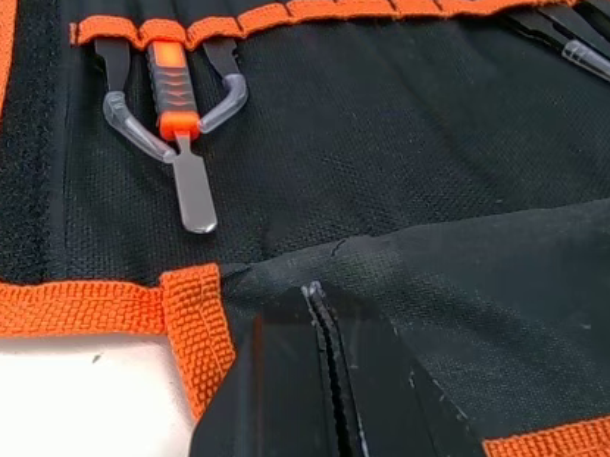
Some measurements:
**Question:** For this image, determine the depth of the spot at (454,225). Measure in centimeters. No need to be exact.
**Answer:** roughly 12 cm

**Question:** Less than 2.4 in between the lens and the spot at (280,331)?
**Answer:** no

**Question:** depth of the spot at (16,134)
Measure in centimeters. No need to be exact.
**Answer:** roughly 13 cm

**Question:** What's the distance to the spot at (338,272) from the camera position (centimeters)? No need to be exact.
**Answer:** roughly 11 cm

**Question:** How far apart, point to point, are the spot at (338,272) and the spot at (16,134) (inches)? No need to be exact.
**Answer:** roughly 3 in

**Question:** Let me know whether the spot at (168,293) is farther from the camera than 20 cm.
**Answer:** no

